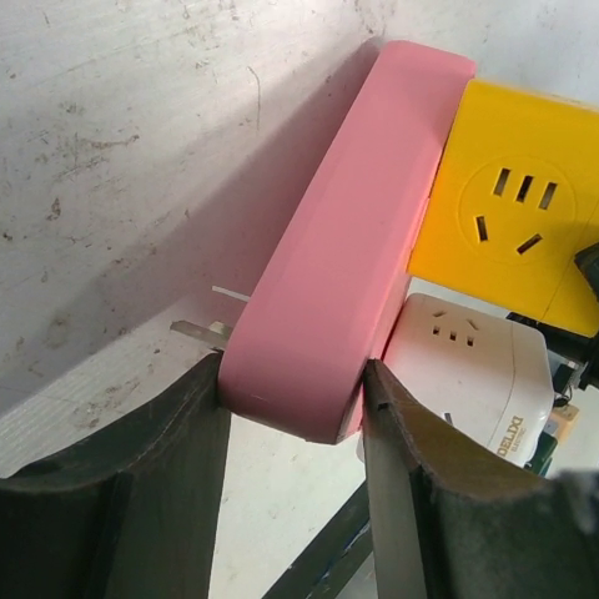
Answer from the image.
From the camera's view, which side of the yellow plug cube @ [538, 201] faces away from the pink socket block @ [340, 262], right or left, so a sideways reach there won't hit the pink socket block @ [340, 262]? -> Right.
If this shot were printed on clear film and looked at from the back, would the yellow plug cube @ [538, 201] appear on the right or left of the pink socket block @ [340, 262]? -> Left.
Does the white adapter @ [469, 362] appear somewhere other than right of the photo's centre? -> No.
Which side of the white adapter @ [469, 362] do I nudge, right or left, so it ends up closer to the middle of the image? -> Right.
